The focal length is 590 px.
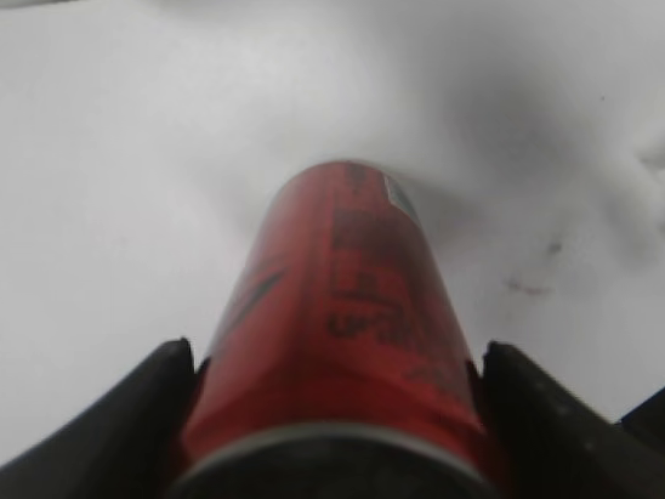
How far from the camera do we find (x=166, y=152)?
199 millimetres

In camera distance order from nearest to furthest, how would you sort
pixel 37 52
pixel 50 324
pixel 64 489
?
pixel 64 489, pixel 37 52, pixel 50 324

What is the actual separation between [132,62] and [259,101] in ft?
0.14

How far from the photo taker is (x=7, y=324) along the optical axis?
22.3cm

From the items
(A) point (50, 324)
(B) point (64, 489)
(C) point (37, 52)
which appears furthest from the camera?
(A) point (50, 324)

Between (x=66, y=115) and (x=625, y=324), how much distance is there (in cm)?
21.0

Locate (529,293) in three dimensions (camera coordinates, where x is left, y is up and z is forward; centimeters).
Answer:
(-7.2, -1.6, 21.9)

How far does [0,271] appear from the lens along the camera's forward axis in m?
0.21

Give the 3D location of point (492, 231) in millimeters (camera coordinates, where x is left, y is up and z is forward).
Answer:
(-56, 6, 210)

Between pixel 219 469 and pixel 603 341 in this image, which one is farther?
pixel 603 341

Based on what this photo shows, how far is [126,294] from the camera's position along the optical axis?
21.8 centimetres

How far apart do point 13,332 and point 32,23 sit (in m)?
0.11

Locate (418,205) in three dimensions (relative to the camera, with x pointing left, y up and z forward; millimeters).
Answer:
(-30, 15, 207)

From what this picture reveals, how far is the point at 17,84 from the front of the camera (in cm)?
19.2

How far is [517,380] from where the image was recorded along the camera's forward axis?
101mm

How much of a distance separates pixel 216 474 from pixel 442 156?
145 mm

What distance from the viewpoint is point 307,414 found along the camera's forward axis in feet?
0.27

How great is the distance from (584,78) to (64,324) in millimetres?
200

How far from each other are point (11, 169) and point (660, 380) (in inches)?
9.76

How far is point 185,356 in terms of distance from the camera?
11.2cm

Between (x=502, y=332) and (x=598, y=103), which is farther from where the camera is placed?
(x=502, y=332)

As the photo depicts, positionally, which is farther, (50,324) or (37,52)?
(50,324)

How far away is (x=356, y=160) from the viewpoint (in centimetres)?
20.2
